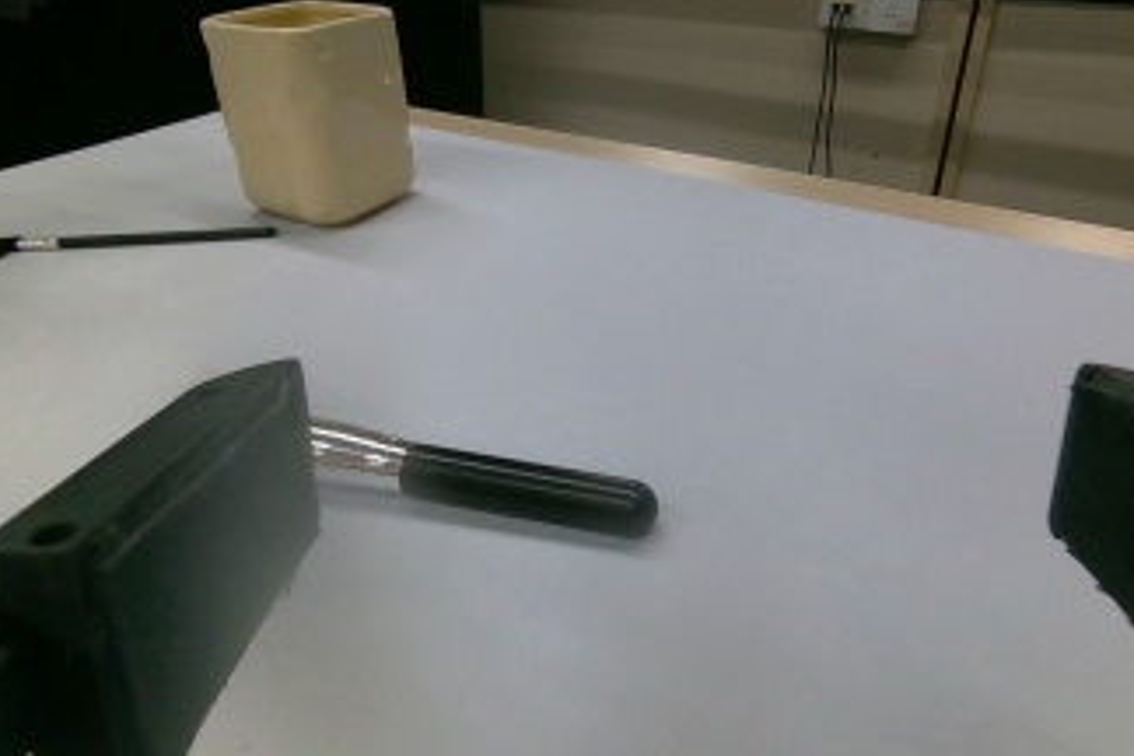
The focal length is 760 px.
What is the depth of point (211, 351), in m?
0.32
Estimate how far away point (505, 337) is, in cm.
32.9
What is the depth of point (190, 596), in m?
0.06
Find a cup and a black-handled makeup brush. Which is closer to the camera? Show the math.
Cup: at (306, 54), depth ≈ 38.1 cm
Black-handled makeup brush: at (502, 484), depth ≈ 23.3 cm
Compare the depths: 23.3 < 38.1
Answer: black-handled makeup brush
